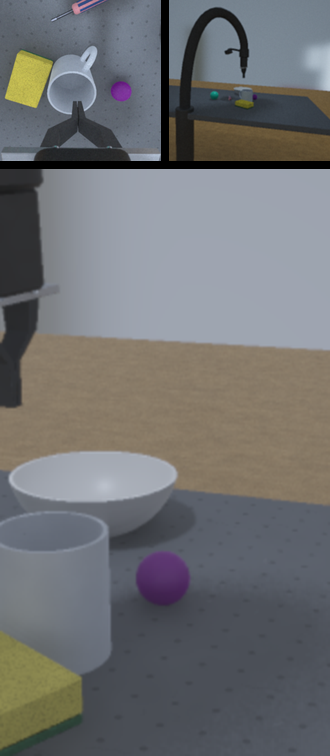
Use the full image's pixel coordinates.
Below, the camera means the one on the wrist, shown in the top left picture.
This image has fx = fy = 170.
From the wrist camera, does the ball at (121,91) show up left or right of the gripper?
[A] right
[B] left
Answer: [A]
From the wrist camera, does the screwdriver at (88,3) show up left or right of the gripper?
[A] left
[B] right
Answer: [B]
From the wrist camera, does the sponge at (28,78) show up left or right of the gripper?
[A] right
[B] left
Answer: [B]
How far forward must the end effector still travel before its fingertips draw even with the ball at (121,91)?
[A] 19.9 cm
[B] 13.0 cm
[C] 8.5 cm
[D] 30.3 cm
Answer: [B]
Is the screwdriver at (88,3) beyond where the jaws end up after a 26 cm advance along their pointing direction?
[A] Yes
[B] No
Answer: [B]
